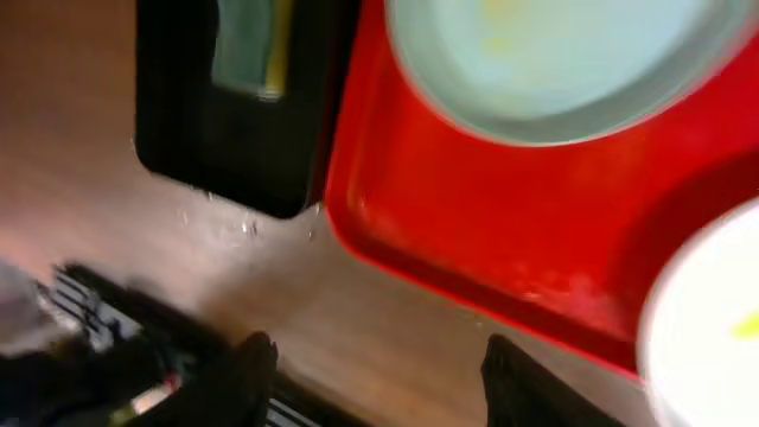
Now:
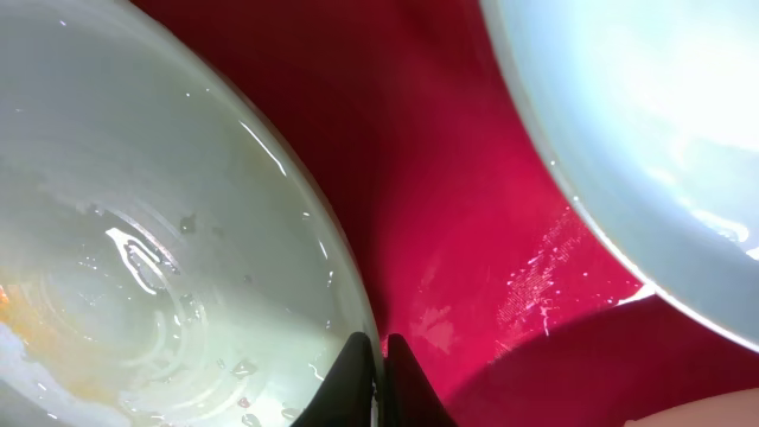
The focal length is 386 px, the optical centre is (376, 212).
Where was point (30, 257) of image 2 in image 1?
[476, 63]
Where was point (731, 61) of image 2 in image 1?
out of view
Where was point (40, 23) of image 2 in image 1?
out of view
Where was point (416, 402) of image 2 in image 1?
on the gripper
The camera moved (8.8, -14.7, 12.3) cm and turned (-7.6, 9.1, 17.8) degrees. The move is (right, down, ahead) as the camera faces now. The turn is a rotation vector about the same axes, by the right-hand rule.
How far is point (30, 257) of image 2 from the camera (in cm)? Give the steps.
Same point in image 1: (476, 63)
Lens distortion: small
With the camera's turn undone = (476, 63) rotated by (7.6, -9.1, -17.8) degrees = (358, -11)
Shift in x = 358 − 30 = 328 px
Pixels from centre = 358 − 376 = -18 px
Depth = (focal length × move right − pixels from centre × move ahead) / shift = (386 × 8.8 − (-18) × 12.3) / 328 = (3396.8 − (-221.4)) / 328 = 3618.2 / 328 = 11.0 cm
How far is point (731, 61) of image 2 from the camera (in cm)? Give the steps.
Same point in image 1: out of view, so can't triangulate
Estimated depth ≈ 6.5 cm
